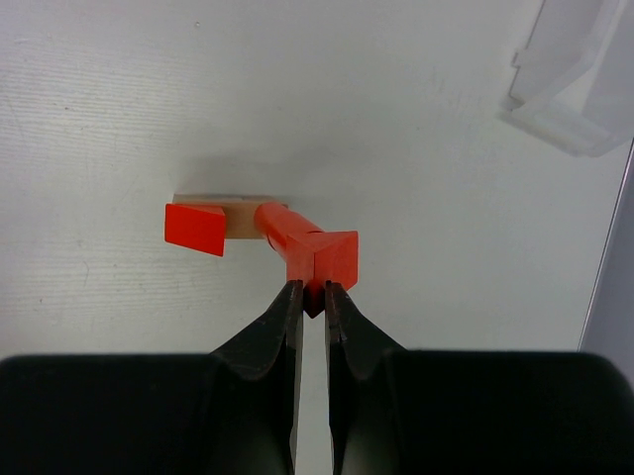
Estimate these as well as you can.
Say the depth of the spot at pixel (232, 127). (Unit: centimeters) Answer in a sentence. The spot at pixel (232, 127) has a depth from the camera of 30.5 centimeters.
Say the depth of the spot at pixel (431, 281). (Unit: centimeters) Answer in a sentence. The spot at pixel (431, 281) has a depth from the camera of 40.3 centimeters.
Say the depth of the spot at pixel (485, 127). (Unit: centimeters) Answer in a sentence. The spot at pixel (485, 127) has a depth from the camera of 37.8 centimeters.
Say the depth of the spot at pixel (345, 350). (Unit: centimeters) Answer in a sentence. The spot at pixel (345, 350) has a depth from the camera of 8.0 centimeters.
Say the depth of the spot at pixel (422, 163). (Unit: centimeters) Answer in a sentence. The spot at pixel (422, 163) has a depth from the camera of 36.6 centimeters.
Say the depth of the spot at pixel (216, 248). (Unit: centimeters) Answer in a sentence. The spot at pixel (216, 248) has a depth from the camera of 23.7 centimeters.
